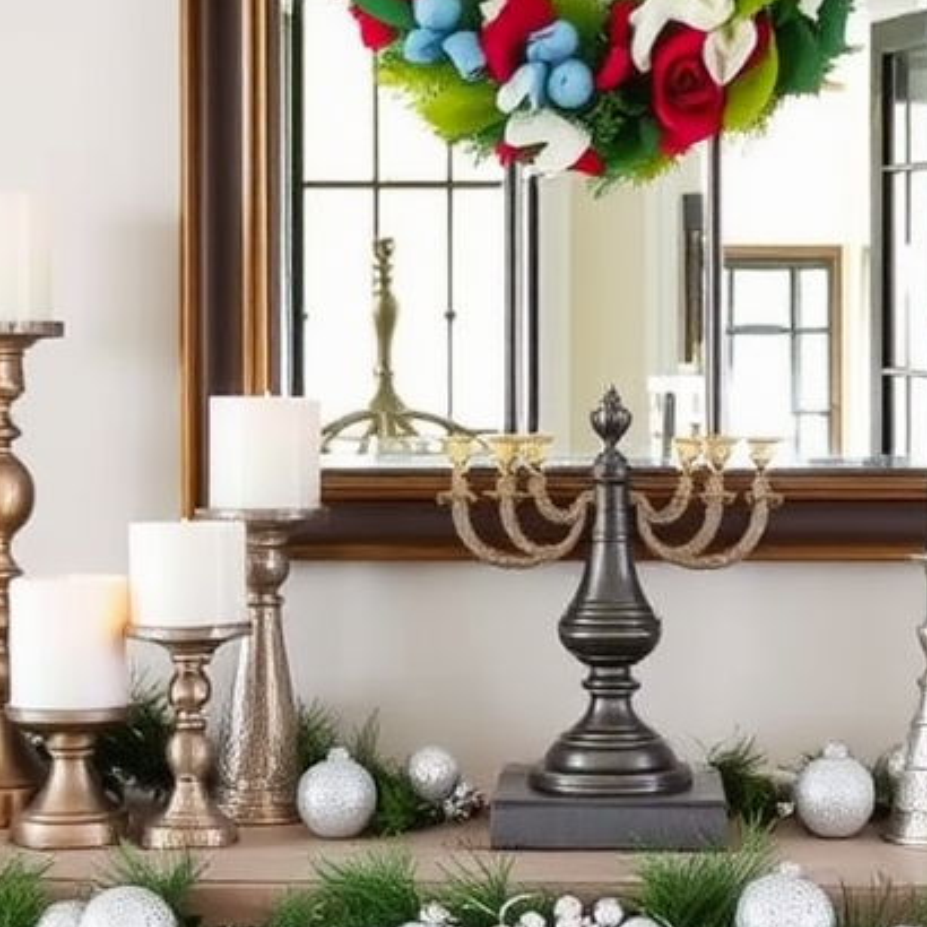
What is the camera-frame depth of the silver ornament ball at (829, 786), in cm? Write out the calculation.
Edges: (834, 744), (834, 840)
Real size across the view ≈ 8.2 cm
Size in the image = 840 - 744 = 96 px
Focal length ≈ 2470 px
Distance = focal length × real size / size in the image = 2470 × 8.2 / 96 = 211.0 cm
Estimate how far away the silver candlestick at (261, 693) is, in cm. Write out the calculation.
Edges: (263, 516), (261, 829)
Real size across the view ≈ 27.5 cm
Size in the image = √((263 - 261)² + (829 - 516)²) = 313 px
Distance = focal length × real size / size in the image = 2470 × 27.5 / 313 = 217.0 cm
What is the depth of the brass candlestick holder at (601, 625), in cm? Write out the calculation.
Edges: (612, 389), (612, 853)
Real size across the view ≈ 39.4 cm
Size in the image = 853 - 389 = 464 px
Distance = focal length × real size / size in the image = 2470 × 39.4 / 464 = 209.7 cm
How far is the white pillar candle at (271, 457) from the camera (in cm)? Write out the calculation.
Edges: (264, 395), (264, 517)
Real size across the view ≈ 10.5 cm
Size in the image = 517 - 395 = 122 px
Distance = focal length × real size / size in the image = 2470 × 10.5 / 122 = 212.6 cm
